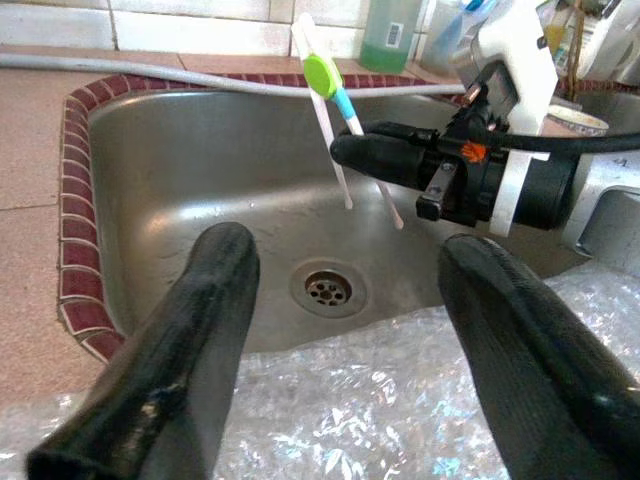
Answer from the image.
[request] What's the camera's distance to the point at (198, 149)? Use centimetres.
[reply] 41.4 cm from the camera.
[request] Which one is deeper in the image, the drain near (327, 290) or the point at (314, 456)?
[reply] The drain near (327, 290) is farther.
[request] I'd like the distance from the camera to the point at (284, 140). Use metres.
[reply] It's about 0.458 m away.
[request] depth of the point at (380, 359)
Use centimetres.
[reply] The point at (380, 359) sits about 12.7 cm away.
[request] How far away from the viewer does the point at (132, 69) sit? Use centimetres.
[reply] Roughly 35.5 cm from the viewpoint.
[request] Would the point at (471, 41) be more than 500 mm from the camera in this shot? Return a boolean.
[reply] false
